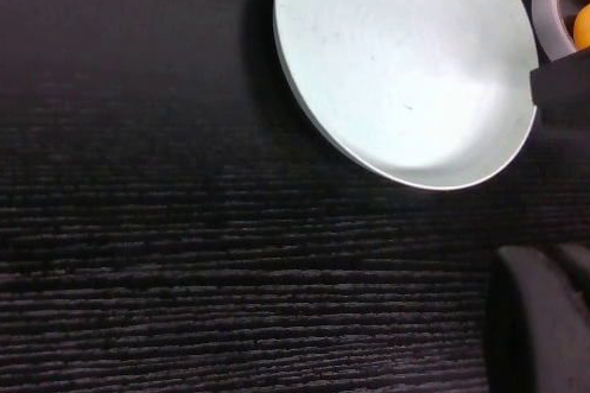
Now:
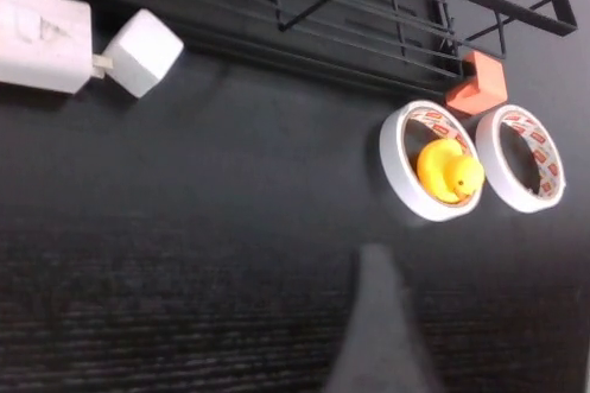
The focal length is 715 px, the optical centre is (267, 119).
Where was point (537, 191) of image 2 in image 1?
out of view
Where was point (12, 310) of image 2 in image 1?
[171, 172]
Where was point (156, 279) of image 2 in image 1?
[302, 146]
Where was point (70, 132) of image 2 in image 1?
[212, 2]
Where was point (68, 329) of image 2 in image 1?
[223, 190]
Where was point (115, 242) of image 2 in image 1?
[262, 110]
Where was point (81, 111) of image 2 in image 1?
out of view
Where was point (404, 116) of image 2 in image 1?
out of view
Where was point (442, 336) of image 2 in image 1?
out of view
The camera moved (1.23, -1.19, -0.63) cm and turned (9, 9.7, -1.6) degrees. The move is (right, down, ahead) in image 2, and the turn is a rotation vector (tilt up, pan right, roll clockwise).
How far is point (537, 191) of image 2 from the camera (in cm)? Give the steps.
Same point in image 1: out of view, so can't triangulate
Depth ≈ 64.1 cm
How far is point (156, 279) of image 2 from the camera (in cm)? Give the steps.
Same point in image 1: (302, 146)
Lens distortion: small
Without the rotation = (302, 146) rotated by (-9, -9.7, 1.6) degrees = (177, 260)
Disparity in x = 177 - 156 = 21 px
Pixels from centre = 177 - 267 = -90 px
Depth = (focal length × move right - pixels from centre × move ahead) / disparity = (715 × 1.23 - (-90) × (-0.63)) / 21 = (879.45 - 56.7) / 21 = 822.75 / 21 = 39.2 cm
